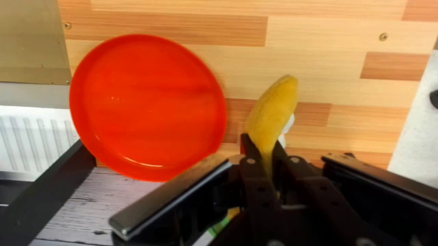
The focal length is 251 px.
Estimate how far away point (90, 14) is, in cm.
29.0
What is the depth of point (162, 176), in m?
0.339
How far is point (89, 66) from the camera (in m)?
0.301
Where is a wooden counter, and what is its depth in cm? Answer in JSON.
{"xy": [325, 75], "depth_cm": 30.6}
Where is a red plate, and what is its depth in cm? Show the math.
Position in the image: (147, 102)
Opposite edges: (83, 144), (207, 68)
Size in the image = √((207 − 83)² + (144 − 68)²) = 145 px
Actual size ≈ 18.8 cm
Depth = focal length × actual size ÷ size in the image = 251 × 18.8 ÷ 145 = 32.5 cm
